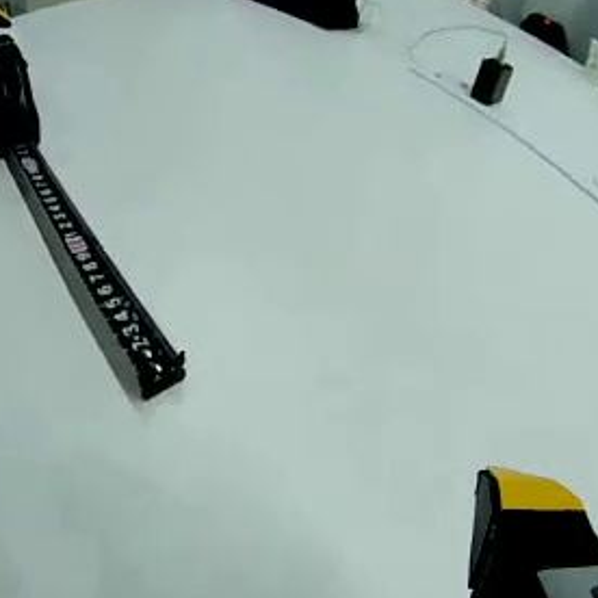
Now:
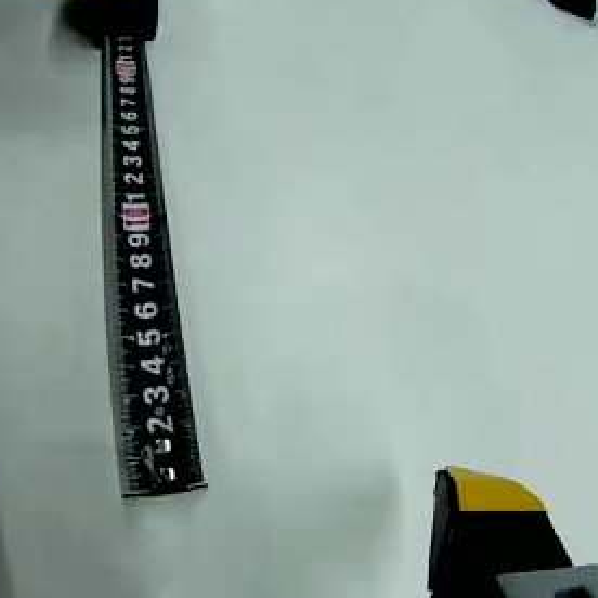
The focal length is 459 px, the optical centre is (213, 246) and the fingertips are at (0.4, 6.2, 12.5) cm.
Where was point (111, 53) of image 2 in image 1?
[15, 157]
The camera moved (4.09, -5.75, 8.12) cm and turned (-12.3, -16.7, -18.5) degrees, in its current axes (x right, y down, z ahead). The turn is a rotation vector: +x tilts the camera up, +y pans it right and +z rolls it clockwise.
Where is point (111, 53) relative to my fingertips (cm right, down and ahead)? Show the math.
In image 1: (15, 157)
Lens distortion: too large to triangulate
Estimated depth ≈ 23.5 cm
Right of the camera ≈ -5.7 cm
Down from the camera ≈ -10.8 cm
From the fingertips = (right, down, depth) − fingertips = (-5.7, -10.8, 23.5) − (0.4, 6.2, 12.5) = (-6.1, -17.0, 11.0) cm
Between the fingers? no
